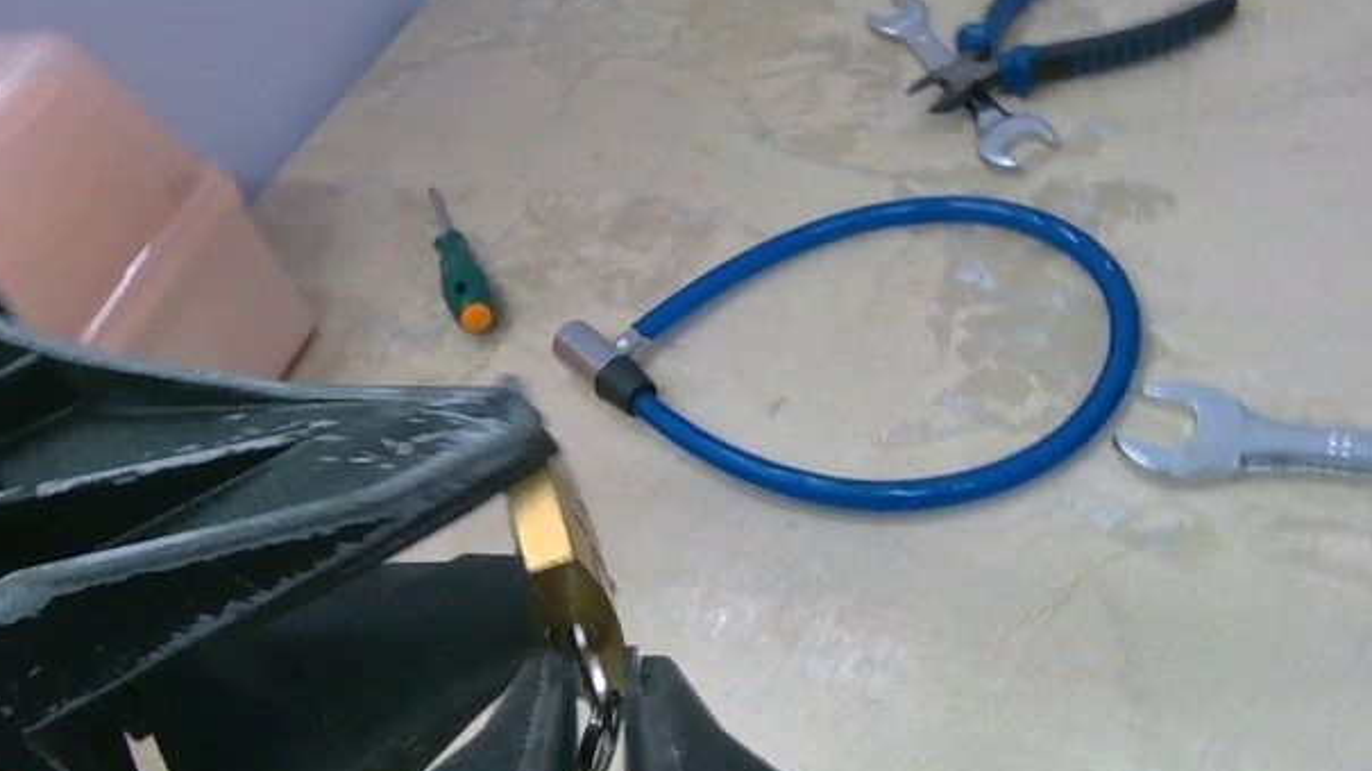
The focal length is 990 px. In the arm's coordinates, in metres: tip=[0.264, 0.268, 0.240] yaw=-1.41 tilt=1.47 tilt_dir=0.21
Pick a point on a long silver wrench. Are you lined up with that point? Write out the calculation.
Long silver wrench: at (1003, 125)
Where the gripper would land, going straight down: (604, 647)
Gap right in the image ~ 0.122 m
Gap up in the image ~ 0.362 m
Image right, in the arm's axes = (cos(yaw), sin(yaw)) = (cos(-1.41), sin(-1.41)) = (0.160, -0.987)
Image up, in the arm's axes = (-sin(yaw), cos(yaw)) = (0.987, 0.160)
Move = gap right * image right + gap up * image up = 0.122 * (0.160, -0.987) + 0.362 * (0.987, 0.160) = (0.377, -0.062) m
New position = tip + move = (0.264, 0.268) + (0.377, -0.062) = (0.641, 0.206) m
Distance to move = sqrt(0.377**2 + (-0.062)**2) = 0.382 m
Lined up (within 0.02 m)? 0.382 >= 0.02, so no
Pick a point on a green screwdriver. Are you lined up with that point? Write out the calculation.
Green screwdriver: at (468, 289)
Where the gripper would land, going straight down: (604, 647)
Gap right in the image ~ -0.164 m
Gap up in the image ~ 0.337 m
Image right, in the arm's axes = (cos(yaw), sin(yaw)) = (cos(-1.41), sin(-1.41)) = (0.160, -0.987)
Image up, in the arm's axes = (-sin(yaw), cos(yaw)) = (0.987, 0.160)
Move = gap right * image right + gap up * image up = -0.164 * (0.160, -0.987) + 0.337 * (0.987, 0.160) = (0.306, 0.216) m
New position = tip + move = (0.264, 0.268) + (0.306, 0.216) = (0.570, 0.484) m
Distance to move = sqrt(0.306**2 + 0.216**2) = 0.375 m
Lined up (within 0.02 m)? 0.375 >= 0.02, so no
